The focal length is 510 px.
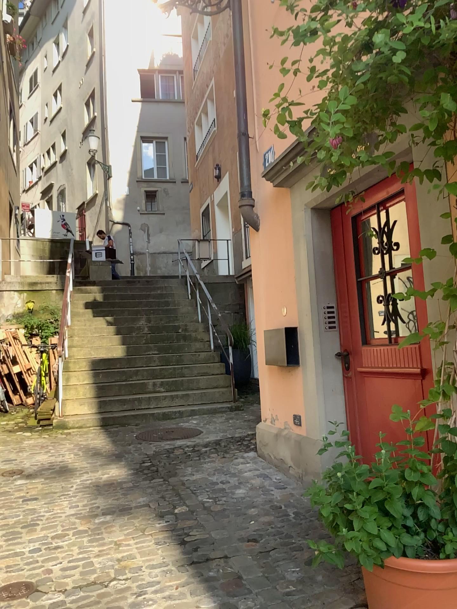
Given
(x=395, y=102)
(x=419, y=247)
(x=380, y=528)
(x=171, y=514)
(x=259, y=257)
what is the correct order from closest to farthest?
(x=380, y=528) → (x=395, y=102) → (x=419, y=247) → (x=171, y=514) → (x=259, y=257)

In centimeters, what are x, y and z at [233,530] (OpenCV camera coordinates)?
(2, 129, 285)

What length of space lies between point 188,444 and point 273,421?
109 centimetres

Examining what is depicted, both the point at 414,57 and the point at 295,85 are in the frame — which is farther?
the point at 295,85

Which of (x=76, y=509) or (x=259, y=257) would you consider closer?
(x=76, y=509)

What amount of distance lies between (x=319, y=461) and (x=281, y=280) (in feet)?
5.05

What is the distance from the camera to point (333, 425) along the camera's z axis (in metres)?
2.22

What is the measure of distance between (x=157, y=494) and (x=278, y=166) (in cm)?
242

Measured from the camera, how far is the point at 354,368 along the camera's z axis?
336cm

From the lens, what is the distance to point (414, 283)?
8.35ft

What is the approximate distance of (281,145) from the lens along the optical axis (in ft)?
12.1

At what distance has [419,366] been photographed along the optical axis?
262 centimetres

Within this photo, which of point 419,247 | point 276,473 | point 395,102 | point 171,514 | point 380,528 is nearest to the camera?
point 380,528

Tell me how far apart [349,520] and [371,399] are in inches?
50.4

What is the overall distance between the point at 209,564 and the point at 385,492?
115cm

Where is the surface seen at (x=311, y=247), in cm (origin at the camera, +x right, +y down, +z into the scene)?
(57, -39, 352)

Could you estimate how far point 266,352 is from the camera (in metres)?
4.06

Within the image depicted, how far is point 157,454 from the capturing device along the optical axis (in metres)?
4.55

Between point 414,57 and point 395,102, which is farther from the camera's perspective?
point 395,102

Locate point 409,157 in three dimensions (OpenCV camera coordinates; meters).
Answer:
(0.75, -0.60, 2.10)

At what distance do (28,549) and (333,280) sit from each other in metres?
2.47

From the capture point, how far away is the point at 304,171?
3377mm

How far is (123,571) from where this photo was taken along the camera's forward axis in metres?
2.49
